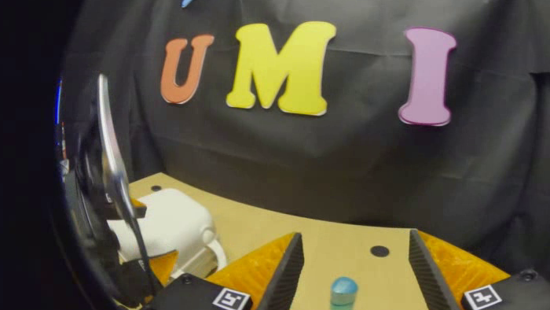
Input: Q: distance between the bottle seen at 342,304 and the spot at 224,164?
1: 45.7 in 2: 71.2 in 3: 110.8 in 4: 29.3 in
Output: 4
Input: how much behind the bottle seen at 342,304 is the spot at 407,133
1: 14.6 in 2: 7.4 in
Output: 1
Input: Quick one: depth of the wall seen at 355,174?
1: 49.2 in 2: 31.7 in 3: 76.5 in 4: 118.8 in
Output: 2
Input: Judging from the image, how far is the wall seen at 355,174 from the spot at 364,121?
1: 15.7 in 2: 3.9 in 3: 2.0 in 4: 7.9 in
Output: 4
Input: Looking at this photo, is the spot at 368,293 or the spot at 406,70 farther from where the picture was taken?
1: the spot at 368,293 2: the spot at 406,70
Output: 2
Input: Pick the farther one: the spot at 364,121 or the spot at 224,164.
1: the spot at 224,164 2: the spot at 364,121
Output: 1
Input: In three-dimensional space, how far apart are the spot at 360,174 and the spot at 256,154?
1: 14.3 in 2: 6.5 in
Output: 1
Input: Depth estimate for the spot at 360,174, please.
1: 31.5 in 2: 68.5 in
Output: 1
